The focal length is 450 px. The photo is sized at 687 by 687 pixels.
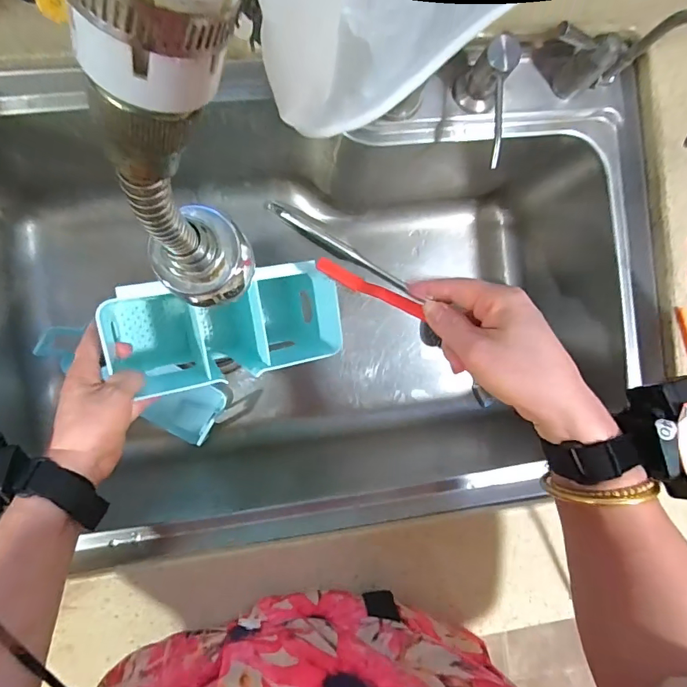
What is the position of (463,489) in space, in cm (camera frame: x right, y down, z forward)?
(11.8, 14.3, 44.1)

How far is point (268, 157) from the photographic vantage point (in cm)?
51.0

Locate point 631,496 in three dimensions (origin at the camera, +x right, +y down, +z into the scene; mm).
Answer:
(163, 87, 255)

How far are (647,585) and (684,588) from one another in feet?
0.07

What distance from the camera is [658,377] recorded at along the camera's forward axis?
0.45 m

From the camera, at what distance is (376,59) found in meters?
0.13

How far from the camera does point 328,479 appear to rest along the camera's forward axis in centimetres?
64.7

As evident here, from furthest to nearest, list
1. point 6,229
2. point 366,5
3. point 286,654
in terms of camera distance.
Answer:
point 6,229 > point 286,654 > point 366,5

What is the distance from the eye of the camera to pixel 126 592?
37.6 centimetres

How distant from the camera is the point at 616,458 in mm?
256

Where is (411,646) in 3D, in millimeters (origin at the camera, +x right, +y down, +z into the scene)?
(38, 170, 252)

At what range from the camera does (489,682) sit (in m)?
0.22

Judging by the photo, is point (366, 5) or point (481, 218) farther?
point (481, 218)

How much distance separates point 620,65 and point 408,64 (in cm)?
39.0

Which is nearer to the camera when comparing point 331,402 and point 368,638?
point 368,638

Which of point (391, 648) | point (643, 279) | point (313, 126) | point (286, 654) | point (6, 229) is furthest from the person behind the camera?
point (6, 229)

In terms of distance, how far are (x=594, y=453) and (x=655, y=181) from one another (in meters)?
0.32

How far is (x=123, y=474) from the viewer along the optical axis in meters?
0.56

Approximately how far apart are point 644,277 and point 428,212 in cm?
27.9

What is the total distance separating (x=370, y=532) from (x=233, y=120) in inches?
16.45

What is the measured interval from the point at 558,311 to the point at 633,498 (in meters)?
0.35

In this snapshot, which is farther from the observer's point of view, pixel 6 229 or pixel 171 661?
pixel 6 229

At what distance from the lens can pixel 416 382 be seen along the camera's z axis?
640mm
